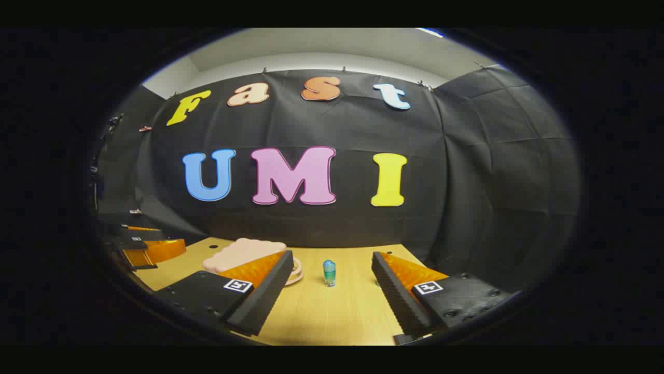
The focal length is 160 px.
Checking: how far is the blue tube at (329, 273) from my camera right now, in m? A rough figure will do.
roughly 0.41 m
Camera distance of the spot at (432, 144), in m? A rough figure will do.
roughly 0.65 m
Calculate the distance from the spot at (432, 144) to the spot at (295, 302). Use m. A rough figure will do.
roughly 0.98 m
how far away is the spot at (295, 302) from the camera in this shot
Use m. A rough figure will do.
roughly 0.36 m
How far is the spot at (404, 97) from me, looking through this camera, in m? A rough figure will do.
roughly 0.58 m
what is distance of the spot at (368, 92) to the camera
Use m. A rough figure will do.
roughly 0.57 m
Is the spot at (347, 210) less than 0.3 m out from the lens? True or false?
false
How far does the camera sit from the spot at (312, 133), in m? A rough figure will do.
roughly 0.60 m
